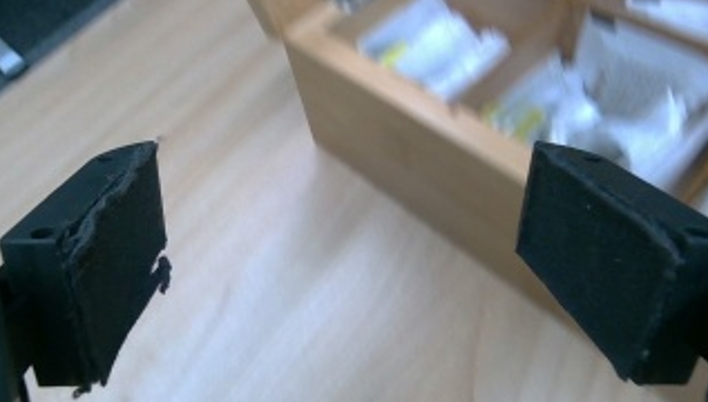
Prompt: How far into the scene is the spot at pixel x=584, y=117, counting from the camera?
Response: Approx. 17.1 centimetres

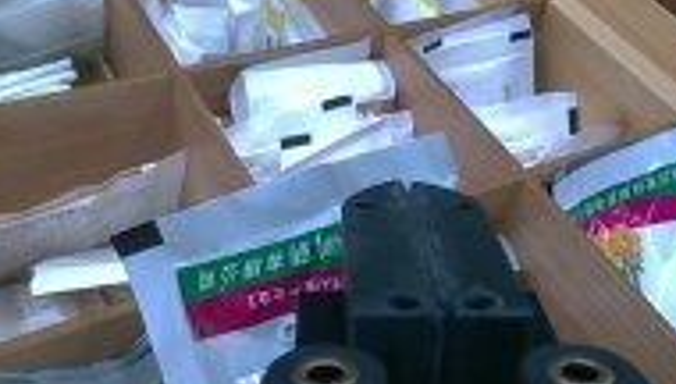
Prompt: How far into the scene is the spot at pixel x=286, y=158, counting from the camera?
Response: Approx. 21.3 centimetres

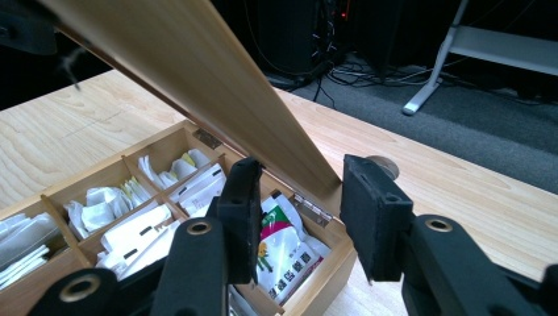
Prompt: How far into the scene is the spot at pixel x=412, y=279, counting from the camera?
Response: Approx. 6.9 centimetres

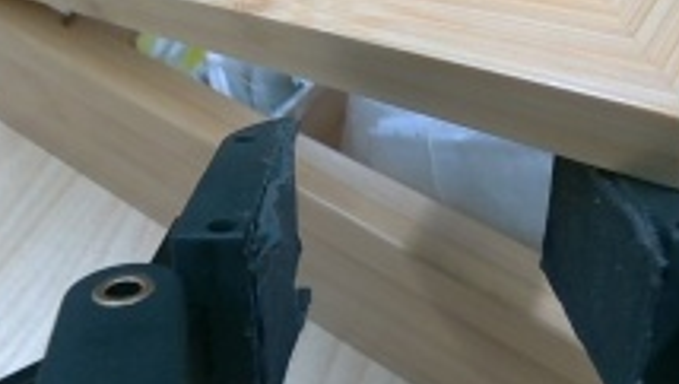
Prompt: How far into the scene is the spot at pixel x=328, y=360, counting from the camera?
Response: Approx. 19.3 centimetres

